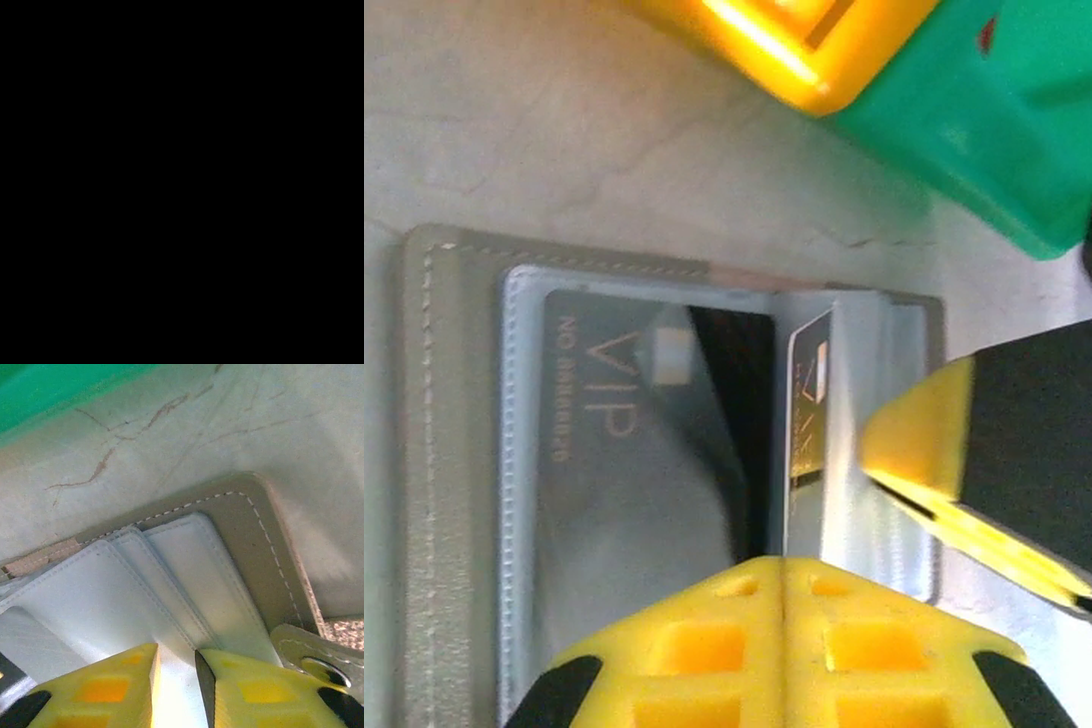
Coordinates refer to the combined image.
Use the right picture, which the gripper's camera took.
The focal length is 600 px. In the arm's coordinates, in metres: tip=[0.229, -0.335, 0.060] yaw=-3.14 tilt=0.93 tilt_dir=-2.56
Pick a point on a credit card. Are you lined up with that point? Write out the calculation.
Credit card: pixel (814, 401)
Spot straight below the gripper: (656, 550)
Error right in the picture ≈ 0.040 m
Error up in the picture ≈ 0.027 m
Picture right, in the arm's axes = (cos(yaw), sin(yaw)) = (cos(-3.14), sin(-3.14)) = (-1.000, -0.002)
Picture up, in the arm's axes = (-sin(yaw), cos(yaw)) = (0.002, -1.000)
Move = error right × picture right + error up × picture up = 0.040 × (-1.000, -0.002) + 0.027 × (0.002, -1.000) = (-0.040, -0.027) m
Goal = tip + move = (0.229, -0.335) + (-0.040, -0.027) = (0.189, -0.362) m
Length of the move = √((-0.040)² + (-0.027)²) = 0.048 m
Lined up (within 0.02 m)? 0.048 ≥ 0.02, so no
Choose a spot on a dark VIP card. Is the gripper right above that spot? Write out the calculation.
Dark VIP card: pixel (628, 457)
Spot straight below the gripper: (656, 550)
Error right in the picture ≈ -0.006 m
Error up in the picture ≈ 0.019 m
Picture right, in the arm's axes = (cos(yaw), sin(yaw)) = (cos(-3.14), sin(-3.14)) = (-1.000, -0.002)
Picture up, in the arm's axes = (-sin(yaw), cos(yaw)) = (0.002, -1.000)
Move = error right × picture right + error up × picture up = -0.006 × (-1.000, -0.002) + 0.019 × (0.002, -1.000) = (0.006, -0.019) m
Goal = tip + move = (0.229, -0.335) + (0.006, -0.019) = (0.235, -0.354) m
Length of the move = √(0.006² + (-0.019)²) = 0.01992 m
Lined up (within 0.02 m)? 0.01992 < 0.02, so yes
